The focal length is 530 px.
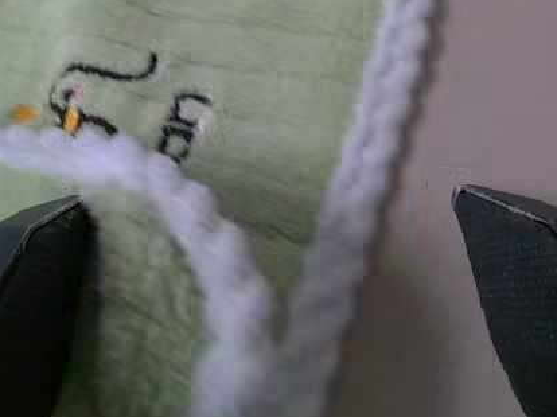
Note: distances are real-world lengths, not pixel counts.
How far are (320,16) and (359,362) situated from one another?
7.7cm

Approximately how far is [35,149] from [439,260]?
0.081 meters

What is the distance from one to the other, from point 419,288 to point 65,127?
0.085 m

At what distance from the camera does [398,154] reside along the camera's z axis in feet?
0.370

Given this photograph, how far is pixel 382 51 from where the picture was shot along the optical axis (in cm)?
12.0

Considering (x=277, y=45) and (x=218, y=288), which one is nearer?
(x=218, y=288)

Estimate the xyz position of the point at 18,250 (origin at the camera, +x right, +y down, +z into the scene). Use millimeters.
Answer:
(-34, 6, 66)

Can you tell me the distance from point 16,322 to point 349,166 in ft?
0.230

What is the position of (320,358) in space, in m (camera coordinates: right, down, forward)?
(0.007, 0.026, 0.098)

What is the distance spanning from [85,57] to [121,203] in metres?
0.056

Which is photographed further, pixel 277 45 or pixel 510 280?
pixel 277 45

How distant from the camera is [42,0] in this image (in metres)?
0.136

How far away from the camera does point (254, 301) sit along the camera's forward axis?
0.267 ft

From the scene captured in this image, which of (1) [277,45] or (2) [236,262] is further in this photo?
(1) [277,45]

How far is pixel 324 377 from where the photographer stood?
0.097 meters

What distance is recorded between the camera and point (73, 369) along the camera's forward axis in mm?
82

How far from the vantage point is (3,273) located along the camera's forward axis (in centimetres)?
6.3

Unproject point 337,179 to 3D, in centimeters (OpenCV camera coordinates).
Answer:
(1.2, -0.6, 11.0)

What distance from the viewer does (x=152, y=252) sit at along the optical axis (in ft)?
0.279

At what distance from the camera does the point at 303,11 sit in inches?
4.92
